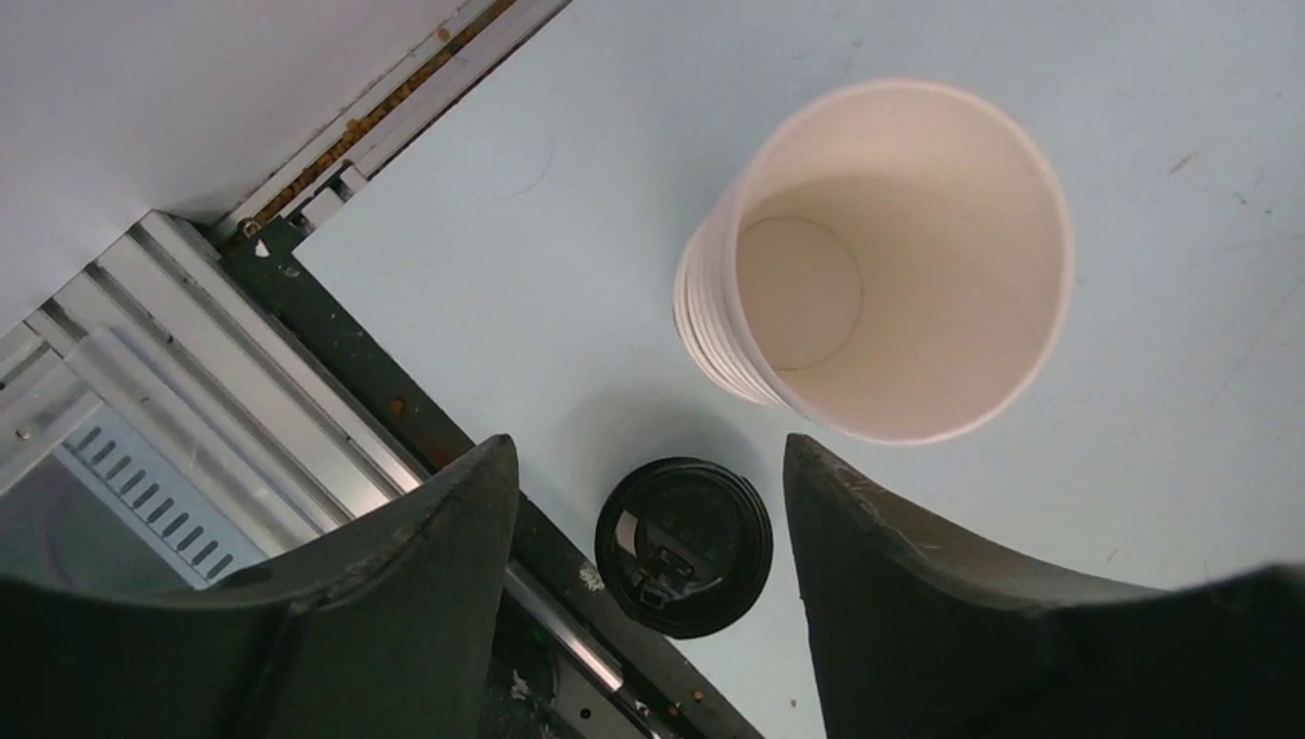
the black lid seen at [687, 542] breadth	0.098m.
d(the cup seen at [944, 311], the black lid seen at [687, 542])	0.203m.
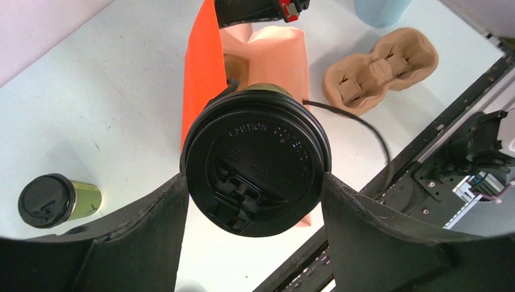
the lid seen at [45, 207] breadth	0.086m.
